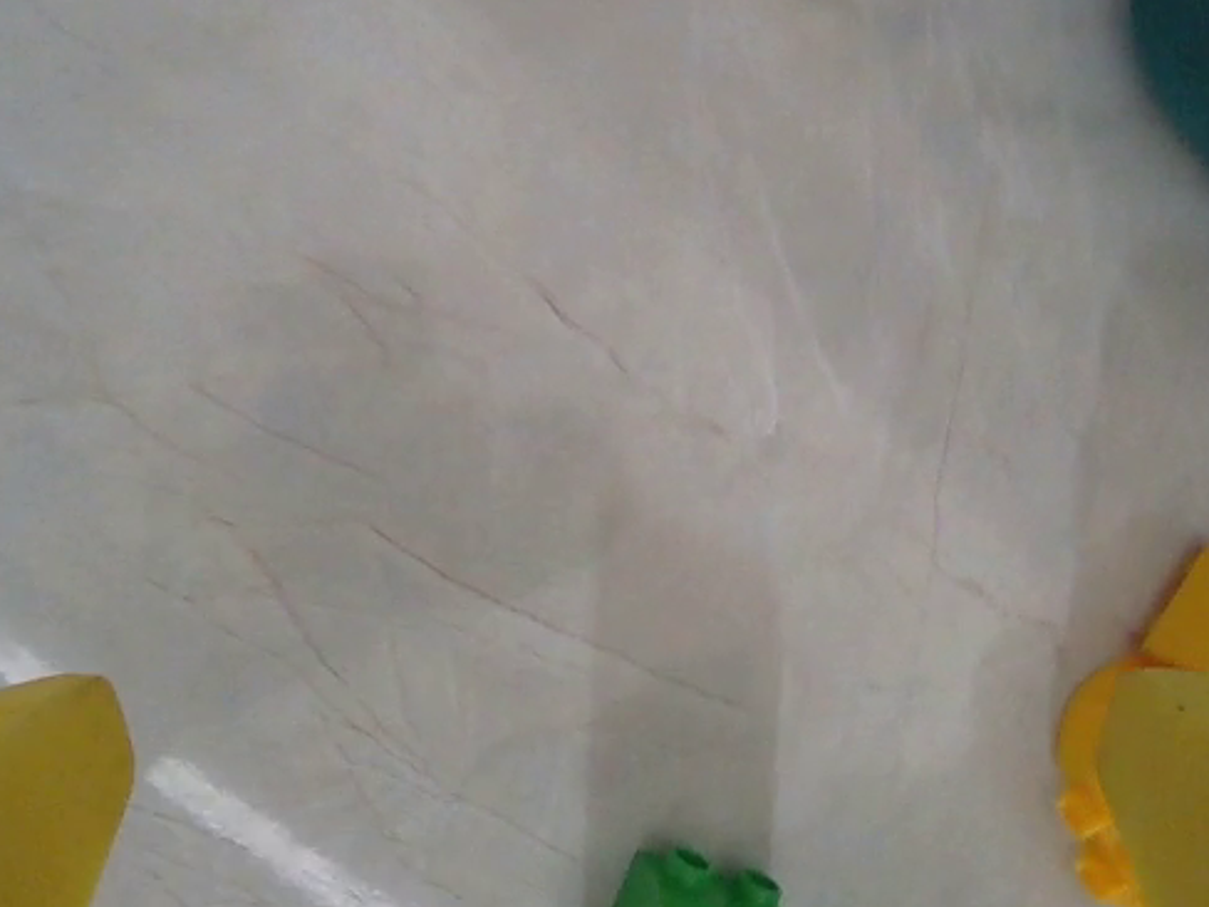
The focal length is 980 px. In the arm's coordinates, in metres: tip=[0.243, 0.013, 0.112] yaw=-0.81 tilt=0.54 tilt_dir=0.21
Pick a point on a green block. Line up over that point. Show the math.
Green block: at (677, 900)
Where the gripper would land: (460, 546)
Gap right in the image ≈ 0.037 m
Gap up in the image ≈ -0.067 m
Image right, in the arm's axes = (cos(yaw), sin(yaw)) = (cos(-0.81), sin(-0.81)) = (0.689, -0.724)
Image up, in the arm's axes = (-sin(yaw), cos(yaw)) = (0.724, 0.689)
Move = gap right × image right + gap up × image up = 0.037 × (0.689, -0.724) + (-0.067) × (0.724, 0.689) = (-0.023, -0.073) m
Target = tip + move = (0.243, 0.013) + (-0.023, -0.073) = (0.220, -0.060) m
Distance to move = √((-0.023)² + (-0.073)²) = 0.077 m
Lined up before moving (within 0.02 m)? 0.077 ≥ 0.02, so no
